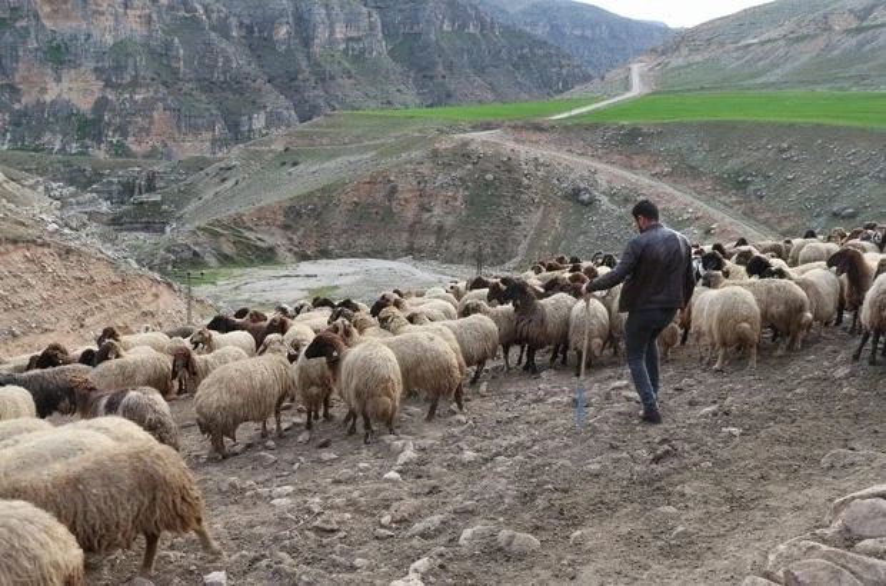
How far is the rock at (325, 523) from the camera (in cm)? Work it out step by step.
Edges: (311, 525), (338, 525)
True size ≈ 25.3 cm
Size in the image = 338 − 311 = 27 px
Focal length ≈ 830 px
Depth = focal length × true size ÷ size in the image = 830 × 25.3 ÷ 27 = 777.7 cm
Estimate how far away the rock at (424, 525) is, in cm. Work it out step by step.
Edges: (406, 535), (446, 516)
True size ≈ 39.7 cm
Size in the image = √((446 − 406)² + (535 − 516)²) = 44 px
Depth = focal length × true size ÷ size in the image = 830 × 39.7 ÷ 44 = 748.9 cm
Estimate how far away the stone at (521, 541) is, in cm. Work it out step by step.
Edges: (496, 538), (541, 548)
True size ≈ 37.8 cm
Size in the image = √((541 − 496)² + (548 − 538)²) = 46 px
Depth = focal length × true size ÷ size in the image = 830 × 37.8 ÷ 46 = 682.0 cm
